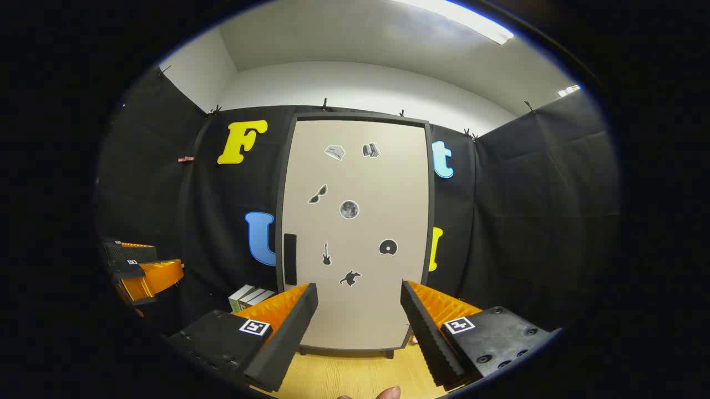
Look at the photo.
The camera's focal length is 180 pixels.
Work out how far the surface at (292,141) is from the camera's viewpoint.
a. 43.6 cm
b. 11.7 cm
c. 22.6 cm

a

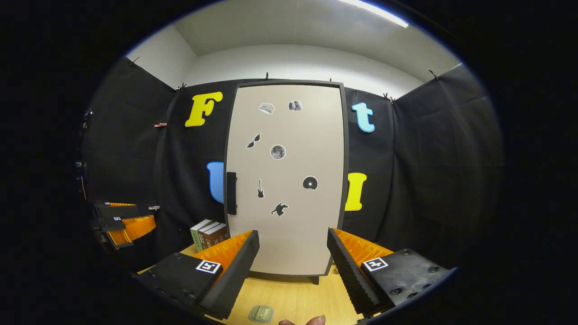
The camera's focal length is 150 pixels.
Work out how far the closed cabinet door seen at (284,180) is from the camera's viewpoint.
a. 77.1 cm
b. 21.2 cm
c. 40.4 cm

c

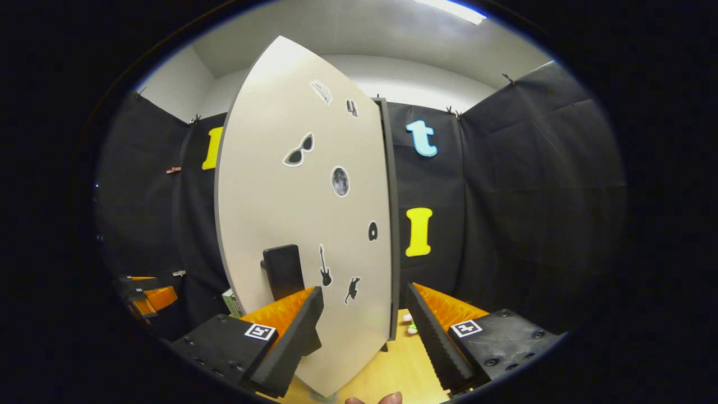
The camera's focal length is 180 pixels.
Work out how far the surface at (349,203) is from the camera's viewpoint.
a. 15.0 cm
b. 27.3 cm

b

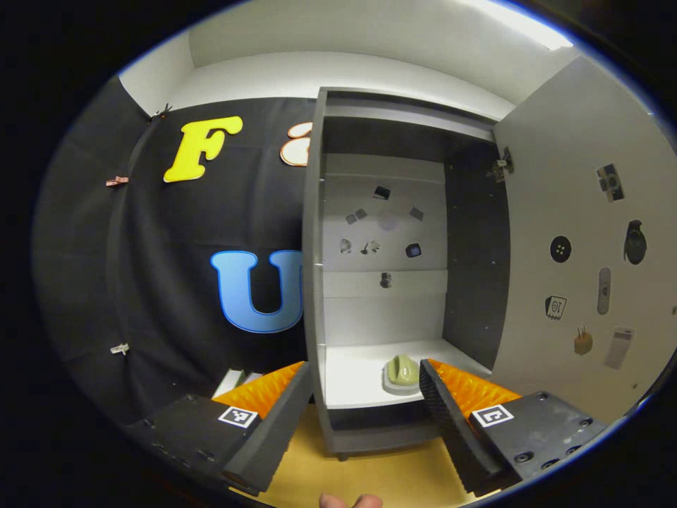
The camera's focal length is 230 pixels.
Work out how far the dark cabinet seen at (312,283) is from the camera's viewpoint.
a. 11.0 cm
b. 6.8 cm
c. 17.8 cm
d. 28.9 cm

d

